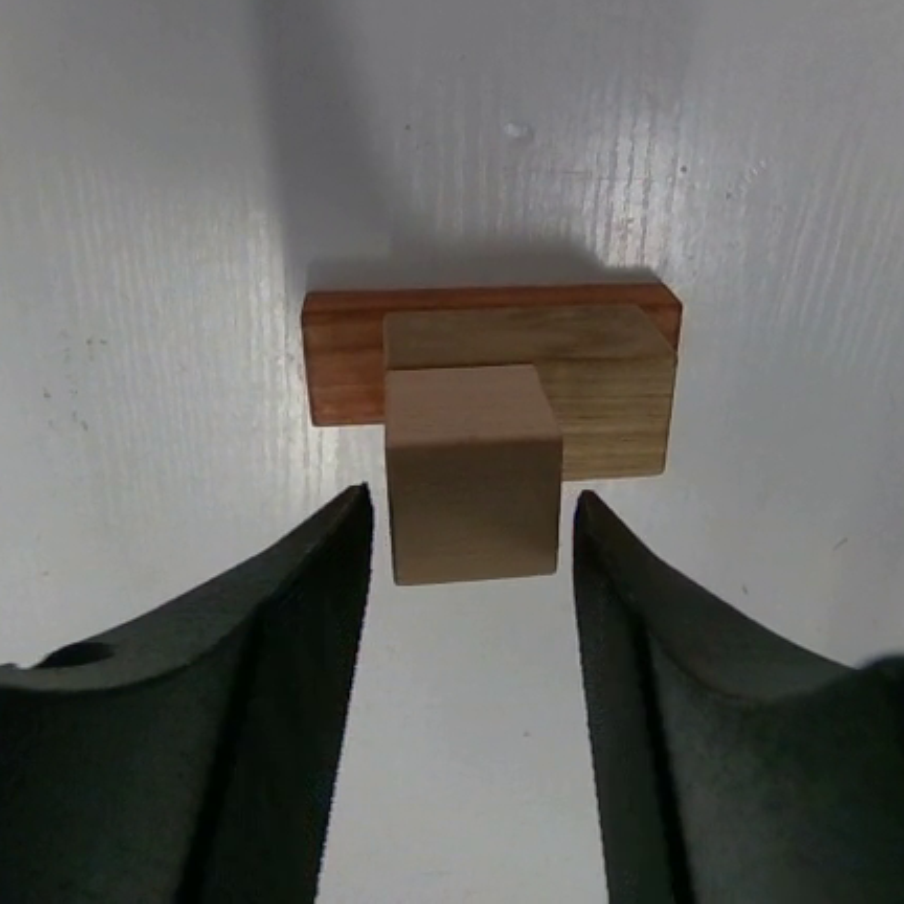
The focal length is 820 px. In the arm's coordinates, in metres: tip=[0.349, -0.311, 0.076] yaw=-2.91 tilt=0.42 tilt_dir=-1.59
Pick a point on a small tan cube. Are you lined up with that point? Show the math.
Small tan cube: pixel (473, 453)
Going straight down, the gripper lands at: (468, 504)
Gap right in the picture ≈ 0.001 m
Gap up in the picture ≈ 0.015 m
Picture right, in the arm's axes = (cos(yaw), sin(yaw)) = (cos(-2.91), sin(-2.91)) = (-0.973, -0.230)
Picture up, in the arm's axes = (-sin(yaw), cos(yaw)) = (0.230, -0.973)
Move = gap right × picture right + gap up × picture up = 0.001 × (-0.973, -0.230) + 0.015 × (0.230, -0.973) = (0.002, -0.015) m
New position = tip + move = (0.349, -0.311) + (0.002, -0.015) = (0.351, -0.326) m
Length of the move = √(0.002² + (-0.015)²) = 0.015 m
Lined up (within 0.02 m)? 0.015 < 0.02, so yes
